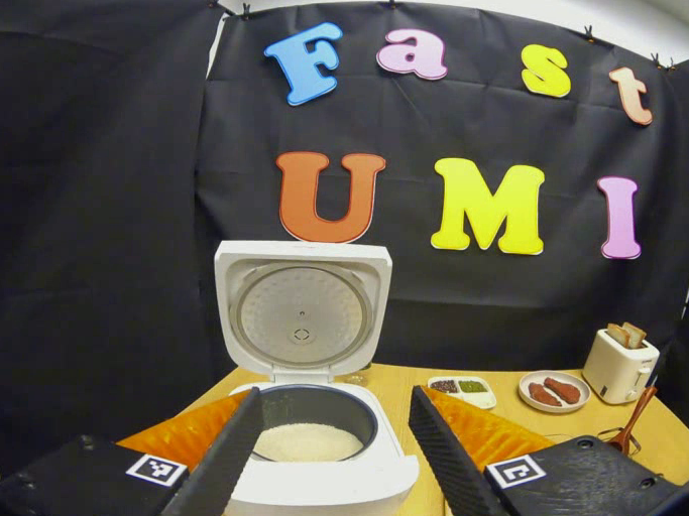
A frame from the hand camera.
Which is further into the scene, the spot at (x=113, y=76) or the lid @ (x=302, y=313)?
Answer:
the spot at (x=113, y=76)
Of the spot at (x=298, y=298) and the spot at (x=486, y=265), which has the smaller depth?
Answer:
the spot at (x=298, y=298)
Find the distance between the spot at (x=299, y=338) and the camera. Use mm.
Answer:
~441 mm
How far does the lid @ (x=302, y=313) sit from the spot at (x=388, y=326) (mm)?
Answer:
~500 mm
What distance separates the spot at (x=423, y=168) from the camera (mm)?
Answer:
~813 mm
